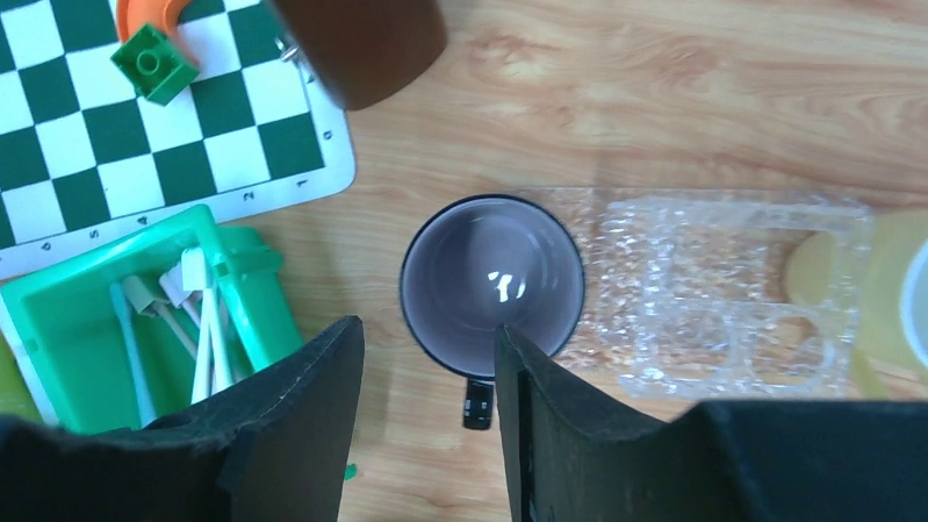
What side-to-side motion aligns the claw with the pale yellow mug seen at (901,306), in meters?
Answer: Right: 0.202 m.
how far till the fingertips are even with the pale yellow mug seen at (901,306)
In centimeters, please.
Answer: 4.3 cm.
